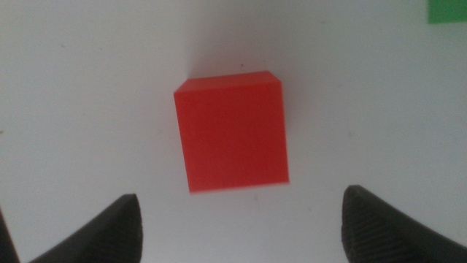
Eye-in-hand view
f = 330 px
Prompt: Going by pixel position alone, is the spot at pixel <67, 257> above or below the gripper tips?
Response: Below.

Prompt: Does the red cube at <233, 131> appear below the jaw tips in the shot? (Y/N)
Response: N.

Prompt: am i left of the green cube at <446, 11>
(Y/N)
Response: Y

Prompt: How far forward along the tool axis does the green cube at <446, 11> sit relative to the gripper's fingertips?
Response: 3.6 in forward.

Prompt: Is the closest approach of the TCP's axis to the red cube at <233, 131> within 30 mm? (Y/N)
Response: Y

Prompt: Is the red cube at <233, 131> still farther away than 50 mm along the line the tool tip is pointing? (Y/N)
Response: N

